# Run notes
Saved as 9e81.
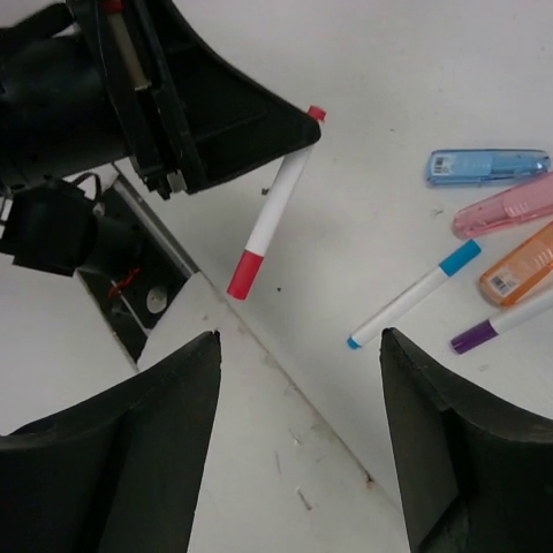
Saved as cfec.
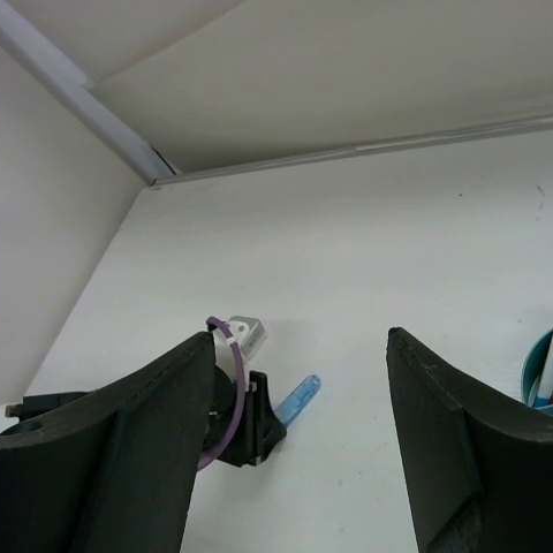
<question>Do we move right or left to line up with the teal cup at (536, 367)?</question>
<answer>Right</answer>
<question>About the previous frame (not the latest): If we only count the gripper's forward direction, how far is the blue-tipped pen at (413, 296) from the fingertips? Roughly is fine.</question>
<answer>128mm</answer>
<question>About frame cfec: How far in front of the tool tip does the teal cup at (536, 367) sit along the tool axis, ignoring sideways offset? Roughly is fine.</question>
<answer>129mm</answer>
